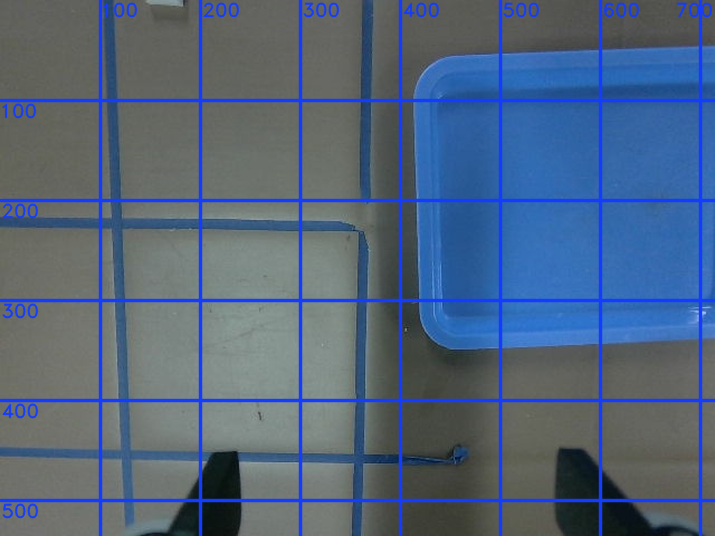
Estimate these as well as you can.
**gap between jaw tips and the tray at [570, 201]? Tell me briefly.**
41.0 cm away.

